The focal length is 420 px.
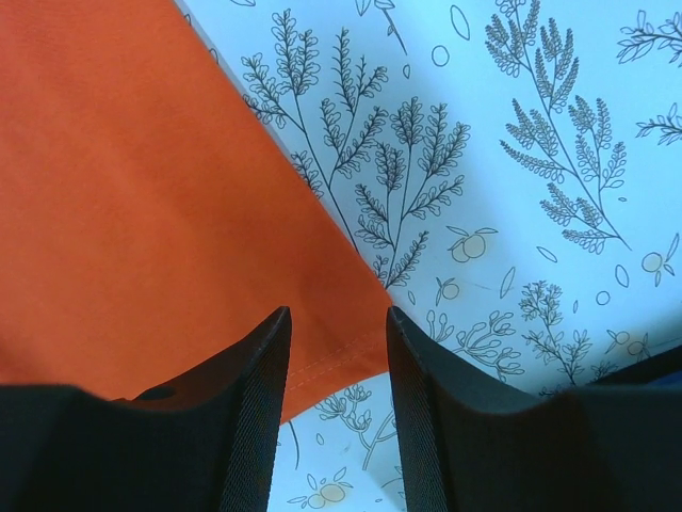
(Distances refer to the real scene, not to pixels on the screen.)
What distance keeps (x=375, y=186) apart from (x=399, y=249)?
2.6cm

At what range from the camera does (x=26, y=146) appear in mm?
145

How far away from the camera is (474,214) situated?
0.517 feet

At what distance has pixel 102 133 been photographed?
0.14 metres

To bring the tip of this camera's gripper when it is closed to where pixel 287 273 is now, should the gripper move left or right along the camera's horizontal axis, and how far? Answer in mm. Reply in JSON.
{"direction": "left", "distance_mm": 20}

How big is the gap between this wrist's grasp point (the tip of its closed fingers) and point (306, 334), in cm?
3.1

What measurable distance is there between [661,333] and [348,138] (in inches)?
6.18

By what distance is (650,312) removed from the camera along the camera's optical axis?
0.571ft

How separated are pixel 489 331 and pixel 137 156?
0.501 feet

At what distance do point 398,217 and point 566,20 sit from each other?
0.275ft

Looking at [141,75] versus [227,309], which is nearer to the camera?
[141,75]

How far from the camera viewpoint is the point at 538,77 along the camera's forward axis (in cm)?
14.1

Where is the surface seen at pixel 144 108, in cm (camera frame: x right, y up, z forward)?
(-6.7, 5.2, 14.2)

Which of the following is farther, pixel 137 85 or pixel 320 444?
pixel 320 444

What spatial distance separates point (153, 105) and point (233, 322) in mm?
86

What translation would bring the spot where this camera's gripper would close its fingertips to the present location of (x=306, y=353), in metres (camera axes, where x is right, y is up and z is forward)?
(-0.014, -0.020, 0.029)

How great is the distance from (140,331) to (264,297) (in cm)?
5.5

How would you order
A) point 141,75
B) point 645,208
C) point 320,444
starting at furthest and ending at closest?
1. point 320,444
2. point 645,208
3. point 141,75

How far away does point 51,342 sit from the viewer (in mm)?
174

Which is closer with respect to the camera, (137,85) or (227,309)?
(137,85)

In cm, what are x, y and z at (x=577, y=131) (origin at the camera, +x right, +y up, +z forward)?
(8.4, 4.6, 14.7)

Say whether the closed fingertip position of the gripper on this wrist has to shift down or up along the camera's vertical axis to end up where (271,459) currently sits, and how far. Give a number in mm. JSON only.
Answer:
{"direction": "down", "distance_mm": 33}

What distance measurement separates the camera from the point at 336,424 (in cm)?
19.2

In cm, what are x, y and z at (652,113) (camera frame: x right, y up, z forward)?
(10.9, 5.2, 14.6)

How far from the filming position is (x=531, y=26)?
0.14 meters

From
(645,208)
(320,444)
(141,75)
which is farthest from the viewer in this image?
(320,444)

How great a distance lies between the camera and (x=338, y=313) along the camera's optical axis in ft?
0.56
